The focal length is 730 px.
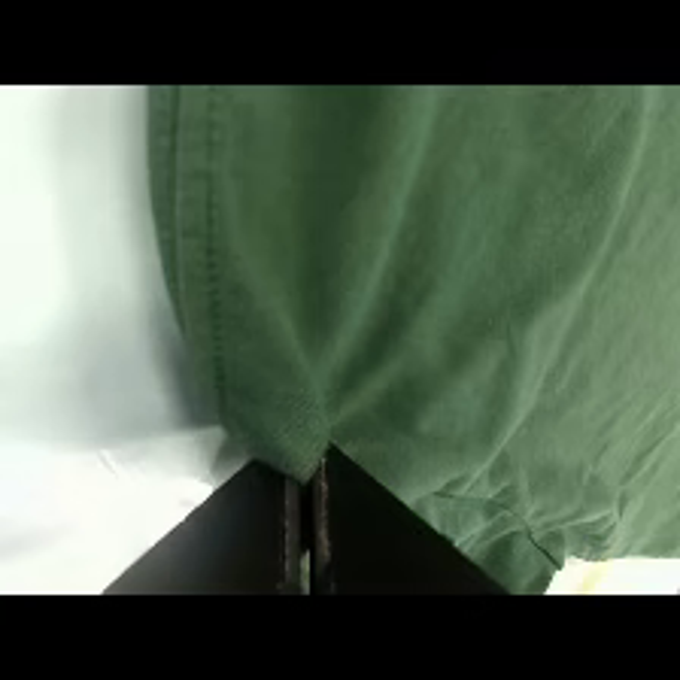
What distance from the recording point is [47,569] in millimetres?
154

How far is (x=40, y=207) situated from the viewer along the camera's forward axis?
0.109m

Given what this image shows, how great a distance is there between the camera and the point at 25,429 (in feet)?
0.431

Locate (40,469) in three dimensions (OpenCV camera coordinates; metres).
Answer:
(-0.052, 0.022, 0.138)

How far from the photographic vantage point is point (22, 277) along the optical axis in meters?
0.114

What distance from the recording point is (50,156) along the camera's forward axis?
10.6cm

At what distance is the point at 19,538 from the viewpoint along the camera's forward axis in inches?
5.72

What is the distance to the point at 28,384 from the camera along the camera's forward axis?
0.414ft

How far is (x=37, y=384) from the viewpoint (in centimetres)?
12.7

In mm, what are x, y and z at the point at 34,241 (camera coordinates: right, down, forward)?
(-43, -17, 112)

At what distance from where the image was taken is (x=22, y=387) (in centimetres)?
12.6

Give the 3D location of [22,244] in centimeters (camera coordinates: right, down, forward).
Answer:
(-4.5, -1.6, 11.1)
